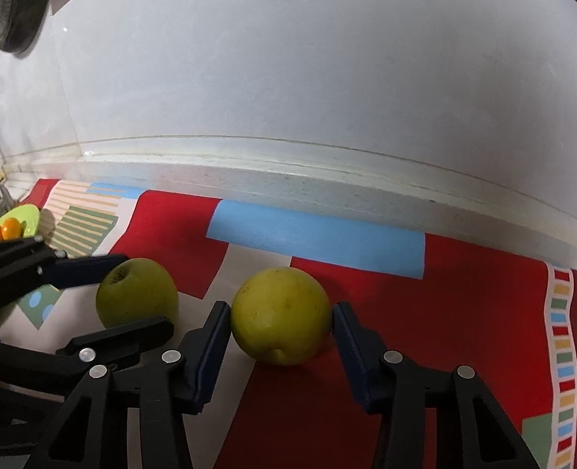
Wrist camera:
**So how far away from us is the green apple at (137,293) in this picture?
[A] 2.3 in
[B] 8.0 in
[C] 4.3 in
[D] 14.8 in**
C

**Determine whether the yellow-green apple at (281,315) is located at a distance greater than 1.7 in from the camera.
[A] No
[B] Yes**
B

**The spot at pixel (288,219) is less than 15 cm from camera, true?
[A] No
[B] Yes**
A

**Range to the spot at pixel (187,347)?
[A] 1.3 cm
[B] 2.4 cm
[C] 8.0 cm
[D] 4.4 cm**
C

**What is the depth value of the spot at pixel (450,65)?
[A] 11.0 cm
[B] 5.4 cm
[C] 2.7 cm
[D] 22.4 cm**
A

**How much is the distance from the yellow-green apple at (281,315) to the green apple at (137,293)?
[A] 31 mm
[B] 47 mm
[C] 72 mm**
C

